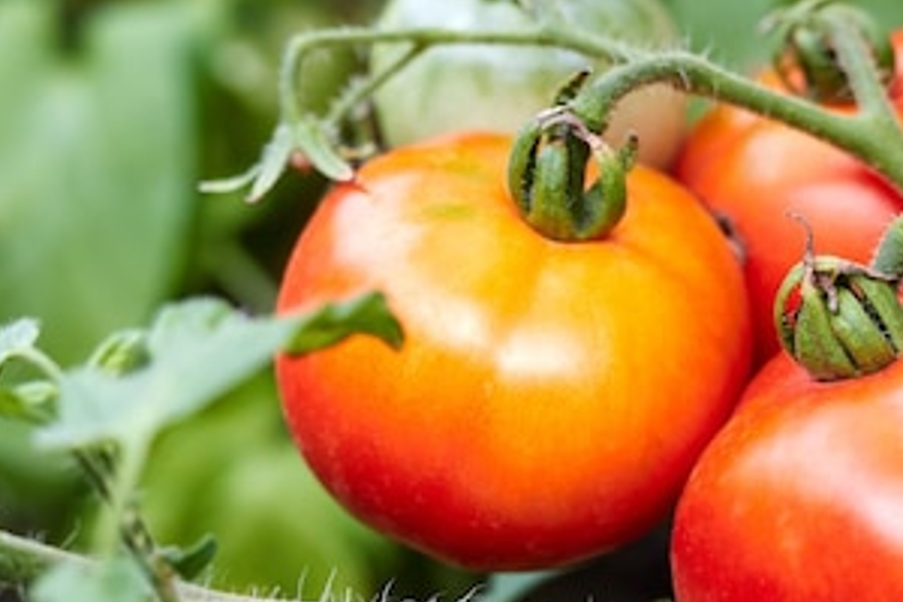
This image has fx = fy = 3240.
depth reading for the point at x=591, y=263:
44.7 centimetres
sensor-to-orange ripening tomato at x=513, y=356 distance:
44.1 centimetres
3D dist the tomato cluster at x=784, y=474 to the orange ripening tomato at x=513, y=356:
4.3 centimetres
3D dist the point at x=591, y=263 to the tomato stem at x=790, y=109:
3.6 centimetres
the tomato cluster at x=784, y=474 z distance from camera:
42.2 centimetres
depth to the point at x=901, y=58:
50.1 centimetres
